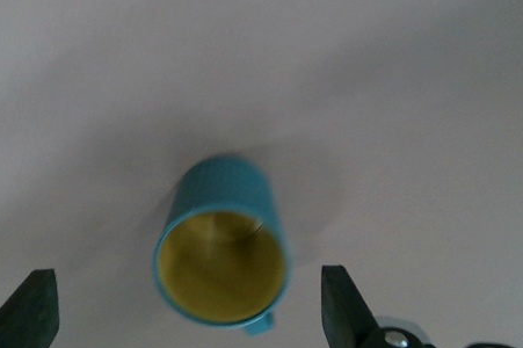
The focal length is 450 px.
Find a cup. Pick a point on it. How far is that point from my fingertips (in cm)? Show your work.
Where the fingertips would meet: pixel (190, 275), depth: about 16.4 cm
Cup: pixel (220, 260), depth: about 31.9 cm
Ahead = object depth - fingertip depth = 31.9 - 16.4 = 15.5 cm
Right of the fingertips: about 1.2 cm
Down from the fingertips: about 4.6 cm
Total distance = sqrt(ahead^2 + right^2 + down^2) = sqrt(15.5^2 + 1.2^2 + 4.6^2) = 16.2 cm
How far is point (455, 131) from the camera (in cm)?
32.7
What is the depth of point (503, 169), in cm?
33.1
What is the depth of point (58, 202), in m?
0.355
